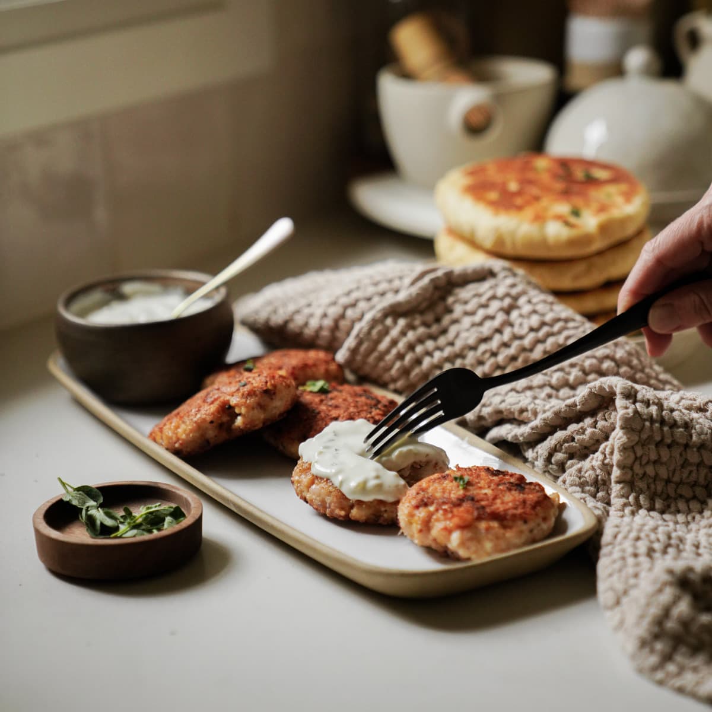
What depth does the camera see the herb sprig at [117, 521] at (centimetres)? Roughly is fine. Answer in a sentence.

The range from the camera to the herb sprig at [117, 521] is 72 cm.

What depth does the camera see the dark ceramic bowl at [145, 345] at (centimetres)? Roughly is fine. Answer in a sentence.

The range from the camera to the dark ceramic bowl at [145, 345] is 86 cm.

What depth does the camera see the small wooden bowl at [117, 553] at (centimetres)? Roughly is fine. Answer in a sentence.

The range from the camera to the small wooden bowl at [117, 553] is 70 cm.

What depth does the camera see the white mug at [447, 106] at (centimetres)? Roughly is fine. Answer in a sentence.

The range from the camera to the white mug at [447, 106] is 115 cm.

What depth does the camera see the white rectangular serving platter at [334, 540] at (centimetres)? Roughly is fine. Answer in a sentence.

The range from the camera to the white rectangular serving platter at [334, 540] is 73 cm.

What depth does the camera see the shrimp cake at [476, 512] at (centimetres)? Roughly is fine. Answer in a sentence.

The range from the camera to the shrimp cake at [476, 512] is 70 cm.

